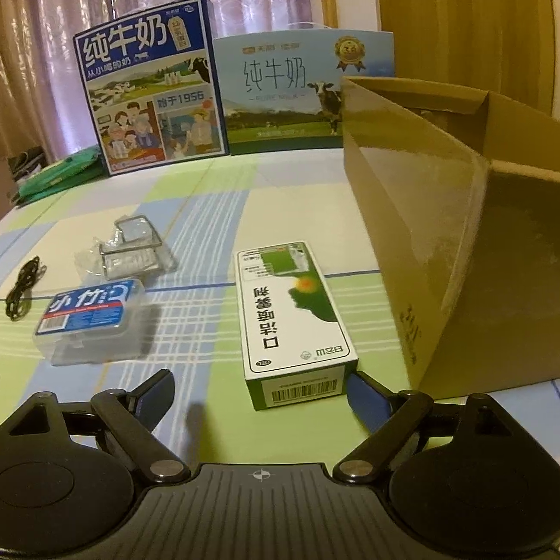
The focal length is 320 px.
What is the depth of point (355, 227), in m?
0.287
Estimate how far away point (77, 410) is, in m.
0.079
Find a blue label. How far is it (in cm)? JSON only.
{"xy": [97, 305], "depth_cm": 20.0}
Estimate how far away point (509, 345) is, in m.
0.117
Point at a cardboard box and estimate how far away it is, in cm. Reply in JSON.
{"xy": [299, 354], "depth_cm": 15.2}
